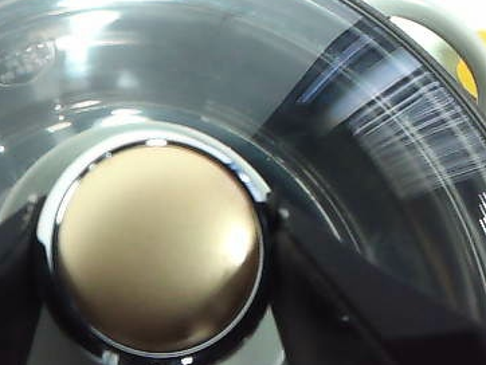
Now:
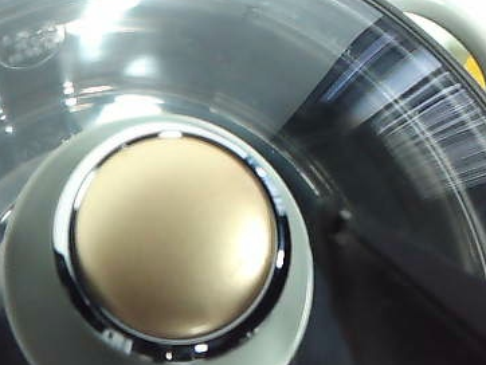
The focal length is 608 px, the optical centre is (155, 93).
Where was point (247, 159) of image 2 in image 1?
[230, 164]
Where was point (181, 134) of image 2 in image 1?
[167, 142]
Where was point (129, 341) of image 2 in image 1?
[116, 355]
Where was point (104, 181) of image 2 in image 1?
[87, 193]
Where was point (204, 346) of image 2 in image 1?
[192, 358]
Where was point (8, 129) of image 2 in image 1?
[0, 148]
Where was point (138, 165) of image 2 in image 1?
[122, 178]
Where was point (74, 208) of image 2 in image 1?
[56, 222]
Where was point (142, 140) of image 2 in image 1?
[127, 148]
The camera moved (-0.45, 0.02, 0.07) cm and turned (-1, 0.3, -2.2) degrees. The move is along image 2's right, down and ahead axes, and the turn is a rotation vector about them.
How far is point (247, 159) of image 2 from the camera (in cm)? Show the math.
In image 1: (230, 164)
Lens distortion: small
With the camera's turn undone = (230, 164) rotated by (1, -0.3, 2.2) degrees = (224, 156)
Disparity in x = 224 - 247 = -23 px
Pixels from centre = 224 - 155 = 69 px
Depth = (focal length * move right - pixels from centre * move ahead) / disparity = (608 * (-0.45) - 69 * 0.07) / (-23) = (-273.6 - 4.83) / (-23) = -278.43 / (-23) = 12.1 cm
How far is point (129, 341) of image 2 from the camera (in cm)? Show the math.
In image 1: (116, 355)
Lens distortion: small
With the camera's turn undone = (116, 355) rotated by (1, -0.3, 2.2) degrees = (103, 341)
Disparity in x = 103 - 129 = -26 px
Pixels from centre = 103 - 155 = -52 px
Depth = (focal length * move right - pixels from centre * move ahead) / disparity = (608 * (-0.45) - (-52) * 0.07) / (-26) = (-273.6 - (-3.64)) / (-26) = -269.96 / (-26) = 10.4 cm
